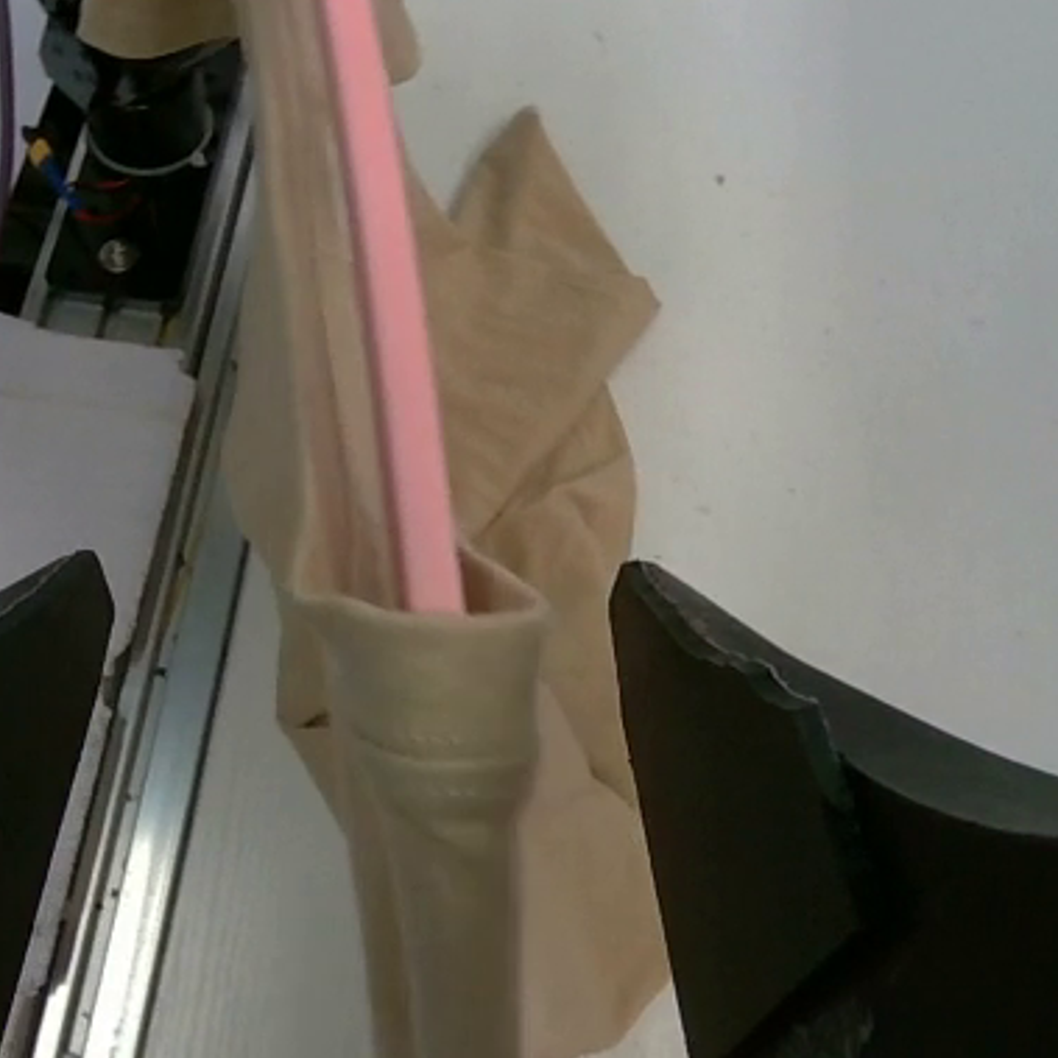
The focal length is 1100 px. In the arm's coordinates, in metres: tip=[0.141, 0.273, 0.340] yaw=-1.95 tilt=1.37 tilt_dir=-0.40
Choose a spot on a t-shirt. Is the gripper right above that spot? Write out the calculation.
T-shirt: pixel (436, 732)
Where the gripper would land: (359, 587)
Offset right in the image: about 0.009 m
Offset up in the image: about -0.023 m
Image right, in the arm's axes = (cos(yaw), sin(yaw)) = (cos(-1.95), sin(-1.95)) = (-0.370, -0.929)
Image up, in the arm's axes = (-sin(yaw), cos(yaw)) = (0.929, -0.370)
Move = offset right * image right + offset up * image up = 0.009 * (-0.370, -0.929) + (-0.023) * (0.929, -0.370) = (-0.025, 0.000) m
Goal = tip + move = (0.141, 0.273) + (-0.025, 0.000) = (0.116, 0.273) m
Length of the move = sqrt((-0.025)^2 + 0.000^2) = 0.025 m
Lined up (within 0.02 m)? 0.025 >= 0.02, so no
